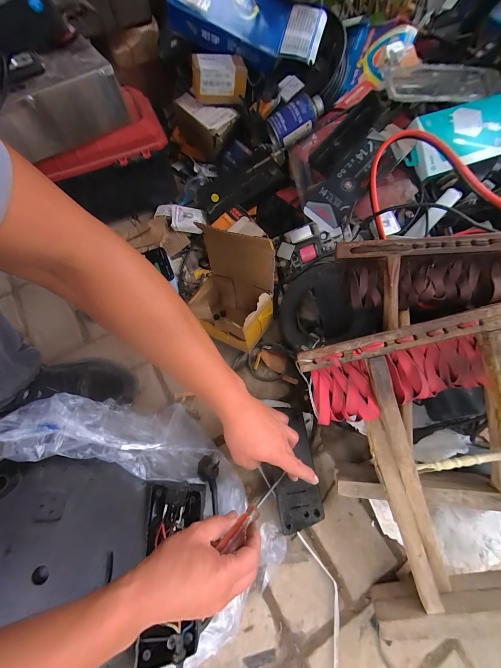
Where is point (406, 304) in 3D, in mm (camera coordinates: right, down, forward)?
(229, -43, 397)

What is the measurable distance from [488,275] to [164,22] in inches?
31.95

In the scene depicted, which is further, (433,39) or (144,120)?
(433,39)

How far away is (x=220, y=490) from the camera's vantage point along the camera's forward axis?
42.1 centimetres

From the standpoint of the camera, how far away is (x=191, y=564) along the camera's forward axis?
0.852 ft

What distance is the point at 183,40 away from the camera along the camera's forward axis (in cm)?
58.1

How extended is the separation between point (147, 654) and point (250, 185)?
0.780 metres

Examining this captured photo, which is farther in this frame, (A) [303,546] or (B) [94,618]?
(A) [303,546]

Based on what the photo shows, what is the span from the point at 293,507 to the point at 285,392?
182 millimetres

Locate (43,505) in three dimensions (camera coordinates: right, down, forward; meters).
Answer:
(-0.276, 0.229, 0.361)

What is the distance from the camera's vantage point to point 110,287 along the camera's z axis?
0.767 feet

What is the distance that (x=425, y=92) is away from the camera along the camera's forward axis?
0.528m

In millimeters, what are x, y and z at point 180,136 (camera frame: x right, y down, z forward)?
(-186, -524, 719)

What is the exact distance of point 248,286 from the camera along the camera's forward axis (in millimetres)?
495

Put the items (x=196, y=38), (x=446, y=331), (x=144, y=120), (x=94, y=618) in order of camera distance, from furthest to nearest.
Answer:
1. (x=196, y=38)
2. (x=144, y=120)
3. (x=446, y=331)
4. (x=94, y=618)

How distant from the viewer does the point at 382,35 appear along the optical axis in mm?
594

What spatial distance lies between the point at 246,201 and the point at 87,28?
499 millimetres

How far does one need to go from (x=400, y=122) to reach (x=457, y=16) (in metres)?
0.302

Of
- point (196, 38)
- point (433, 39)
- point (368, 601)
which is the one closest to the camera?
point (368, 601)

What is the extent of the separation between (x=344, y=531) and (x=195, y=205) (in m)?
0.707

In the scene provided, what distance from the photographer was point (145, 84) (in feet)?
2.345

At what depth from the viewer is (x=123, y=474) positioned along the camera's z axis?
386mm

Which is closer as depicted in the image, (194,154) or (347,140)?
(347,140)
